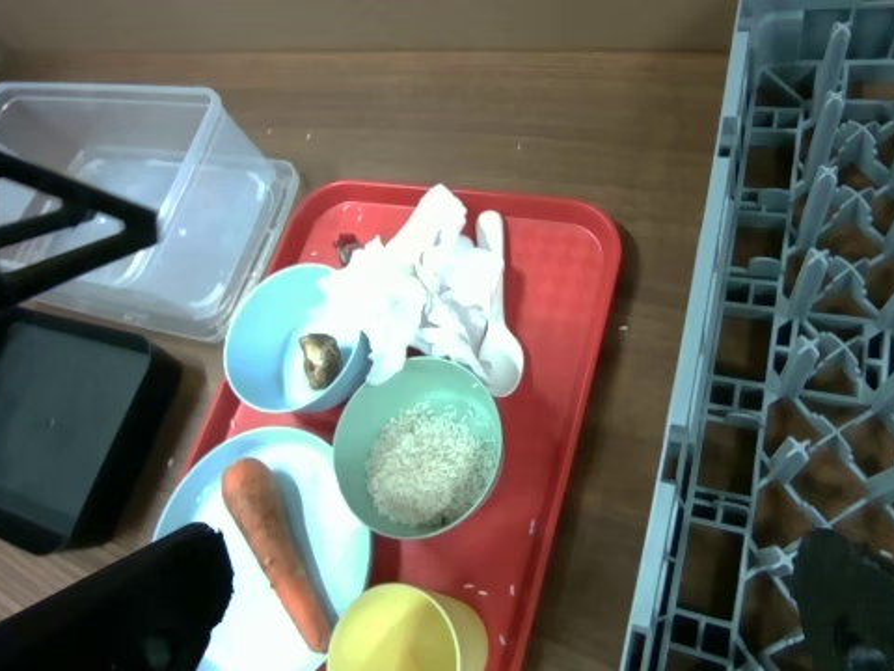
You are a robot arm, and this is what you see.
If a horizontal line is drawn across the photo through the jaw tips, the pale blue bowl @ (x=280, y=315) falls above it.
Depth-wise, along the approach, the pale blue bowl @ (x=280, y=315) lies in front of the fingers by 37.1 cm.
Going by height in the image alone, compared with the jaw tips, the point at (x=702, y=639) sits lower.
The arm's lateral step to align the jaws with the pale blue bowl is 18.4 cm to the left.
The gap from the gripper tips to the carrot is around 38.4 cm.
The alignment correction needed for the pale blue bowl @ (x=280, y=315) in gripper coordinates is 18.4 cm to the left and 11.6 cm down.
